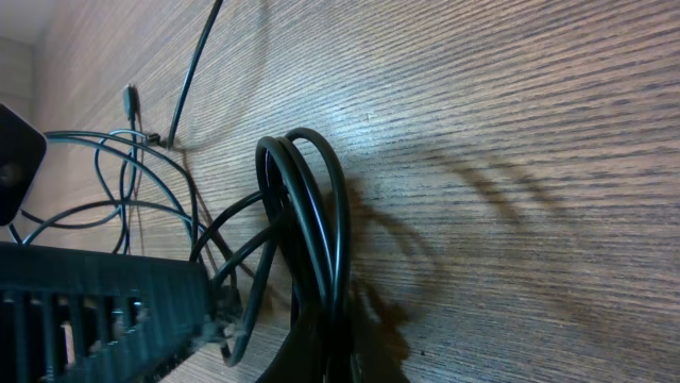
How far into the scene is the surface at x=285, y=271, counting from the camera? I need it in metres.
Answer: Estimated at 0.172 m.
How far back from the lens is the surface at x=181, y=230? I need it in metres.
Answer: About 0.244 m from the camera.
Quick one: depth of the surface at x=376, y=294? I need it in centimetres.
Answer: Close to 13.8 cm.
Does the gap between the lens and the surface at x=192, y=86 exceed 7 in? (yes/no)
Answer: Yes.
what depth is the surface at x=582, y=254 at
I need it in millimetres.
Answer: Roughly 95 mm from the viewpoint.
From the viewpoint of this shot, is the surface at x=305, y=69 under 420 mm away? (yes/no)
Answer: Yes.
